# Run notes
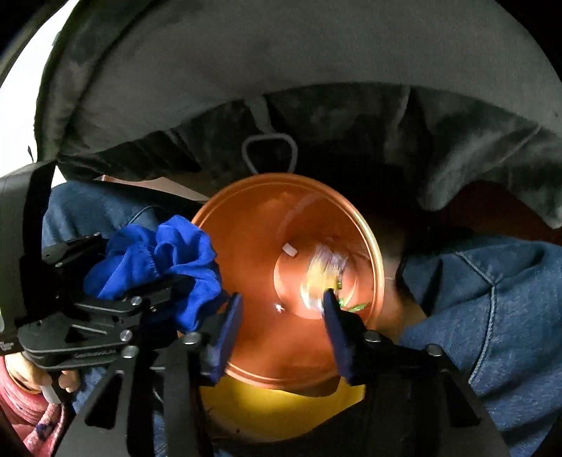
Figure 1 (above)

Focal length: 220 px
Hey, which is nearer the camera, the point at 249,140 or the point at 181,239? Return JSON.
{"estimate": "point at 181,239"}

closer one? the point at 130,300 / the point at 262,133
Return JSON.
{"estimate": "point at 130,300"}

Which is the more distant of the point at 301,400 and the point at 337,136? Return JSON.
{"estimate": "point at 301,400"}

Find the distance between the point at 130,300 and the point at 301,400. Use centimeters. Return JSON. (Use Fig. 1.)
{"estimate_cm": 26.3}

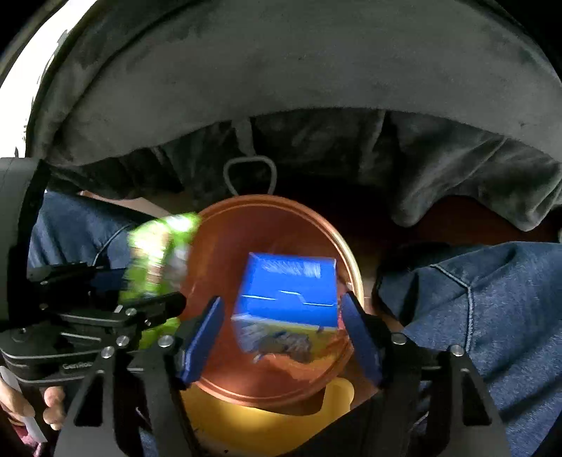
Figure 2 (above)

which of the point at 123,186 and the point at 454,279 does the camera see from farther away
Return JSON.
{"estimate": "point at 123,186"}

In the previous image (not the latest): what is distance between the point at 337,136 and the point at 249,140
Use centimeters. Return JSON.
{"estimate_cm": 9.2}

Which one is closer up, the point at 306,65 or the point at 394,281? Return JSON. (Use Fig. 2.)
{"estimate": "point at 306,65"}

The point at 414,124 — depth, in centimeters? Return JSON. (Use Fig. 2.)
{"estimate_cm": 11.5}

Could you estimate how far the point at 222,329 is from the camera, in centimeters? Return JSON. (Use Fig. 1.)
{"estimate_cm": 8.5}

